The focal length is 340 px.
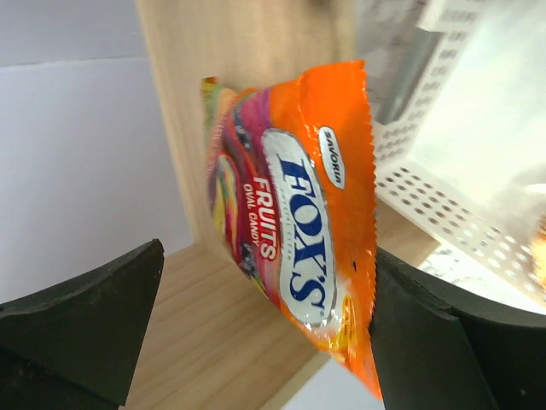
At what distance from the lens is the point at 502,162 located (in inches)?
12.20

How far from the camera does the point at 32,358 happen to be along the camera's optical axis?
0.068 m

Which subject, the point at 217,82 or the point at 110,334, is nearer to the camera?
the point at 110,334

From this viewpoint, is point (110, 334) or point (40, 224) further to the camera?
point (40, 224)

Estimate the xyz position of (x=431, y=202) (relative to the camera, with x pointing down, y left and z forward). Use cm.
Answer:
(-0.7, -15.5, 33.1)

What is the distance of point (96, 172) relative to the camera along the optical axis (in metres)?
0.470

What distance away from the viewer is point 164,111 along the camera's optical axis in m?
0.298

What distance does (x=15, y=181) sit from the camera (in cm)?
40.4

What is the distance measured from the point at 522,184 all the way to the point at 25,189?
54.9 centimetres

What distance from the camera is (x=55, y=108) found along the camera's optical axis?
0.438 metres

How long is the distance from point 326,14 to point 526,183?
10.27 inches

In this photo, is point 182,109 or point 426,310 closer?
point 426,310

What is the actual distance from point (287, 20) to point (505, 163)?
0.255 m

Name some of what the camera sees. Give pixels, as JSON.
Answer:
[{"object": "candy packet", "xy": [294, 213]}]

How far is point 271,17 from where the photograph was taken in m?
0.179

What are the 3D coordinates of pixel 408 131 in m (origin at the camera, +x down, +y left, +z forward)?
(-0.079, -0.135, 0.338)

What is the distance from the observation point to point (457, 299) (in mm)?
82

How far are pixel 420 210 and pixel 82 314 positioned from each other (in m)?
0.300
